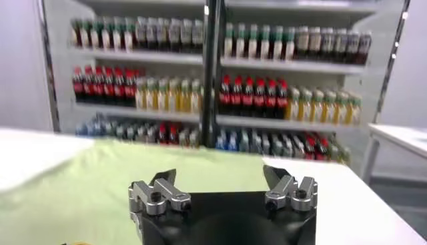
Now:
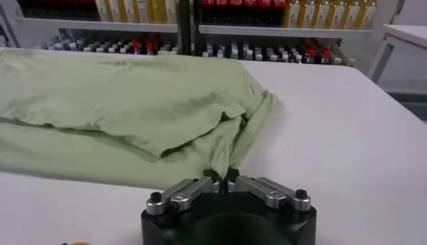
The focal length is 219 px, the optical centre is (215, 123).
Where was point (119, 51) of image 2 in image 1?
[147, 134]
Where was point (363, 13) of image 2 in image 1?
[350, 114]
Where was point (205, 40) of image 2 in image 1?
[219, 127]
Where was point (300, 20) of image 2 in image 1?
[300, 117]
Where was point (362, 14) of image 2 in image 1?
[350, 114]
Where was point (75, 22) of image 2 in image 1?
[116, 110]
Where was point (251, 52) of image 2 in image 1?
[259, 140]
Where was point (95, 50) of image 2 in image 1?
[126, 131]
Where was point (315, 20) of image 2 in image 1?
[312, 117]
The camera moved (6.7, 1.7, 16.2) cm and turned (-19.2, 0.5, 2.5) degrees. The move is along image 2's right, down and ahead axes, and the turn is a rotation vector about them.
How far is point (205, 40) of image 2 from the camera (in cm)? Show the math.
Match in image 1: (219, 127)
Lens distortion: small
Corrected for the turn = (219, 127) rotated by (19.2, -0.5, -2.5) degrees = (216, 51)
Shift in x = 216 - 205 = 11 px
Pixels from centre = 216 - 215 = 1 px
Depth = (focal length * move right - pixels from centre * move ahead) / shift = (219 * 6.7 - 1 * 16.2) / 11 = (1467.3 - 16.2) / 11 = 1451.1 / 11 = 131.9 cm
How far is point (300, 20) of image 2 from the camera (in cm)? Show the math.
Match in image 1: (300, 117)
Lens distortion: small
Corrected for the turn = (300, 117) rotated by (19.2, -0.5, -2.5) degrees = (302, 36)
Shift in y = 36 - 20 = 16 px
Pixels from centre = 36 - 123 = -87 px
Depth = (focal length * move down - pixels from centre * move ahead) / shift = (219 * 1.7 - (-87) * 16.2) / 16 = (372.3 - (-1409.4)) / 16 = 1781.7 / 16 = 111.4 cm
